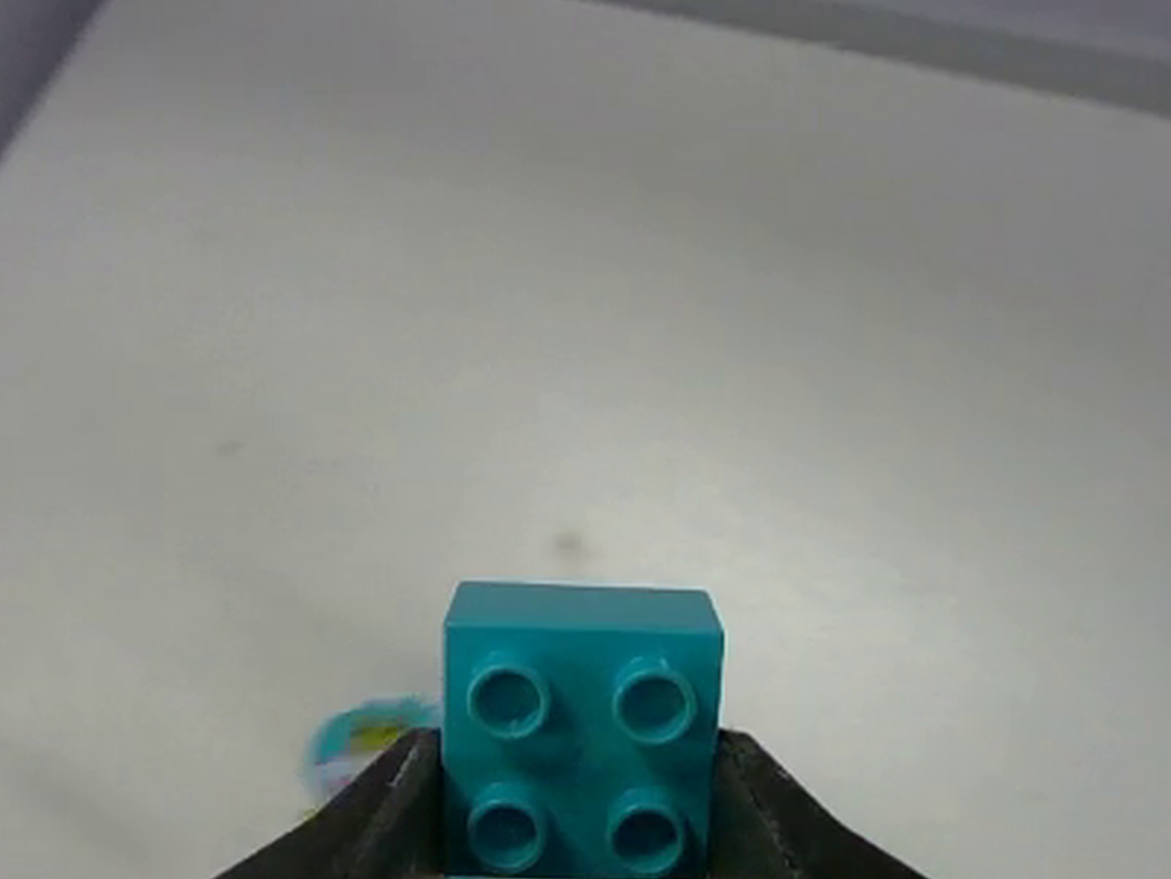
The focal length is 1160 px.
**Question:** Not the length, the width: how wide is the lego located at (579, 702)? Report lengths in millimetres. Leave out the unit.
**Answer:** 30

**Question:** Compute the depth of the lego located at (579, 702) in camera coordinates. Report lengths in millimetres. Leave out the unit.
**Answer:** 127

